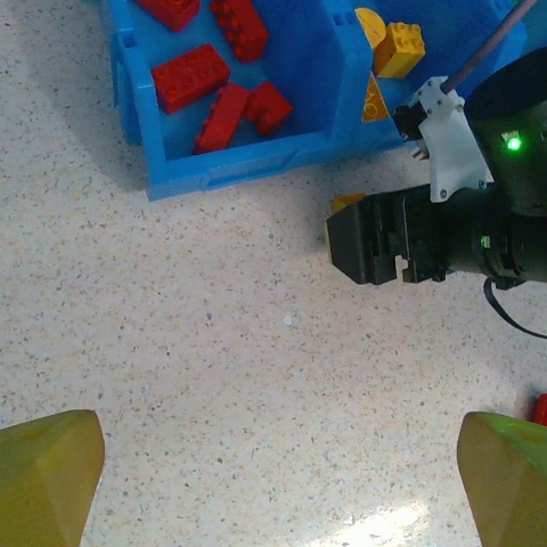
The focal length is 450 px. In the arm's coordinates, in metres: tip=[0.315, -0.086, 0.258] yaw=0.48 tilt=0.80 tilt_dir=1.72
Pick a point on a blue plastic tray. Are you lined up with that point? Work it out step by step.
Blue plastic tray: pixel (319, 57)
Where the gripper would land if it went straight down: (172, 407)
Offset right in the image ~ 0.081 m
Offset up in the image ~ 0.245 m
Image right, in the arm's axes = (cos(yaw), sin(yaw)) = (cos(0.48), sin(0.48)) = (0.887, 0.462)
Image up, in the arm's axes = (-sin(yaw), cos(yaw)) = (-0.462, 0.887)
Move = offset right * image right + offset up * image up = 0.081 * (0.887, 0.462) + 0.245 * (-0.462, 0.887) = (-0.041, 0.255) m
Target = tip + move = (0.315, -0.086) + (-0.041, 0.255) = (0.274, 0.169) m
Length of the move = sqrt((-0.041)**2 + 0.255**2) = 0.258 m
Lined up (within 0.02 m)? 0.258 >= 0.02, so no
